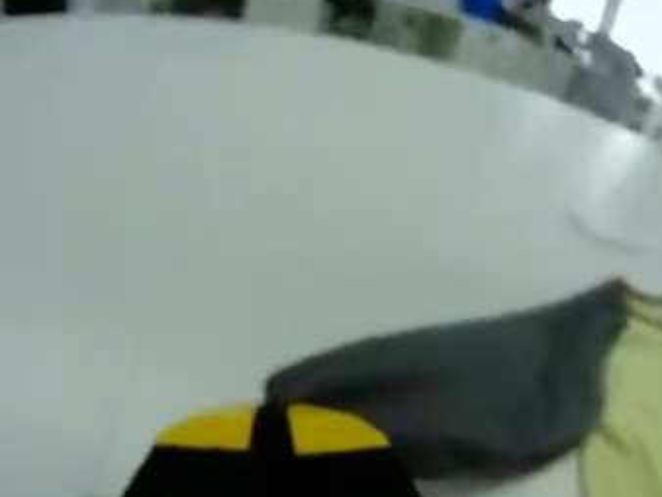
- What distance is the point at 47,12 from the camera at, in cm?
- 158.7 cm.
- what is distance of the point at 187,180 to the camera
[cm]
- 36.7 cm.
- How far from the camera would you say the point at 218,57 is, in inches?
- 24.8 in.
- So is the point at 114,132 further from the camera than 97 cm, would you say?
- Nope.
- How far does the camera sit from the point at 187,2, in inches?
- 135.8 in.
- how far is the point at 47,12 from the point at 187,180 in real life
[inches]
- 85.9 in.
